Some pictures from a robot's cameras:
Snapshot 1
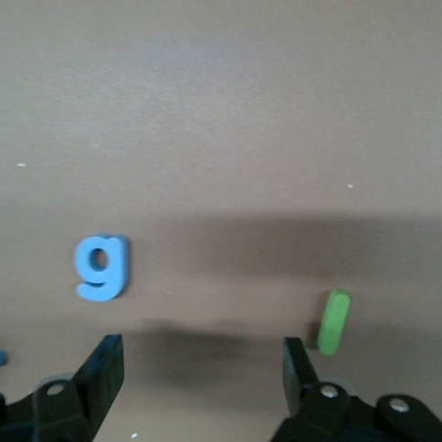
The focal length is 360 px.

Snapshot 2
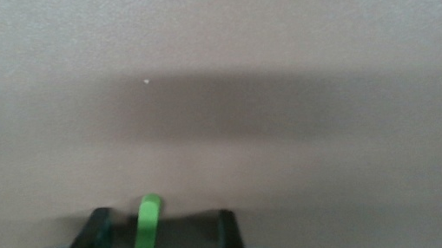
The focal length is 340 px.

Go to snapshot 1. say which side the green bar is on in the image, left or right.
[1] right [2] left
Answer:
1
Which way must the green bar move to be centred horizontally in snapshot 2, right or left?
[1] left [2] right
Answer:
2
